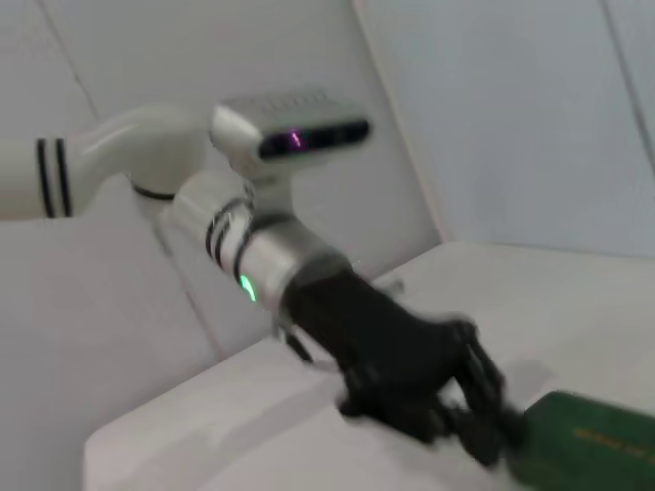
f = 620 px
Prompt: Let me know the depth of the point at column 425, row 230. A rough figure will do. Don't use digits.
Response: Ninety-seven centimetres.

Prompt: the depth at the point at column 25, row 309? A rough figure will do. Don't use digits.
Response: Seventy-five centimetres.

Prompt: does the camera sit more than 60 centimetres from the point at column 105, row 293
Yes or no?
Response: Yes.

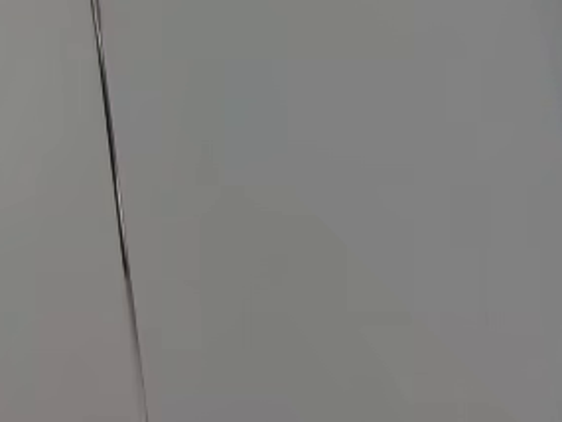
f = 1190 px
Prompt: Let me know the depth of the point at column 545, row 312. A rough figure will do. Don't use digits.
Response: Eighty-three centimetres.

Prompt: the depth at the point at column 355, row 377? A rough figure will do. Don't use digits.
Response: Eighty centimetres.

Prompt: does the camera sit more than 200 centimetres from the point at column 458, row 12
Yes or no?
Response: No.

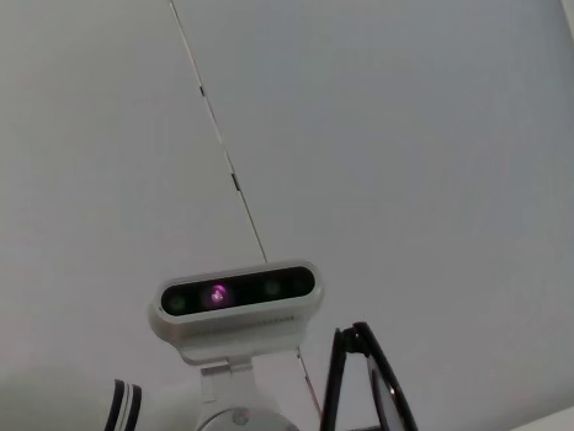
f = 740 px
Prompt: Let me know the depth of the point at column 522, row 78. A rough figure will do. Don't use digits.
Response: Eighty centimetres.

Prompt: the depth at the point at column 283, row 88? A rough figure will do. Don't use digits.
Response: Seventy-six centimetres.

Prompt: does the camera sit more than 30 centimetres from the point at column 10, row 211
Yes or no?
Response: Yes.

